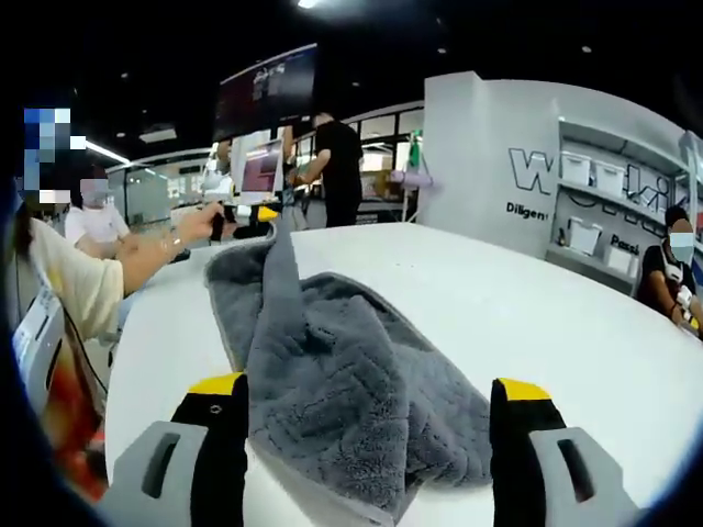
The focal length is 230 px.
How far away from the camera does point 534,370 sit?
0.213 m

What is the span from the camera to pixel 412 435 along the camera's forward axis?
0.114 metres

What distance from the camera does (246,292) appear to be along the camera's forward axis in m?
0.349

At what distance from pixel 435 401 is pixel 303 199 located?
9.454ft

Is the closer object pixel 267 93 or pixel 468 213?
pixel 267 93

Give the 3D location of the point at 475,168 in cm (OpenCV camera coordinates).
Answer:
(128.3, -122.5, 227.4)

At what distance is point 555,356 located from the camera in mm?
232

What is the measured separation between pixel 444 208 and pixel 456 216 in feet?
0.614

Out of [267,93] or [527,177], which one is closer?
[267,93]

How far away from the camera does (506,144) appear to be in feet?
6.306

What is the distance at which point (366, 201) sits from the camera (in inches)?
100.44

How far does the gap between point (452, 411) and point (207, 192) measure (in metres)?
0.573

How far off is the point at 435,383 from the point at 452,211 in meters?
2.766

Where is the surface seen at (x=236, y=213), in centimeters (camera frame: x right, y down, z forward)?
(-28.0, -13.5, 44.7)

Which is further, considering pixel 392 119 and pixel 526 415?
pixel 392 119

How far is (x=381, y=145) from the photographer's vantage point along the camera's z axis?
3928 millimetres

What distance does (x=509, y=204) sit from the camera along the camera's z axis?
2134 millimetres

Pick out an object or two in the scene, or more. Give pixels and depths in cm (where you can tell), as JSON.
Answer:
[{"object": "grey towel", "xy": [330, 362]}, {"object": "screen", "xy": [260, 174], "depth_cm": 83.9}, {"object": "white table", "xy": [550, 317], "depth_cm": 33.2}]
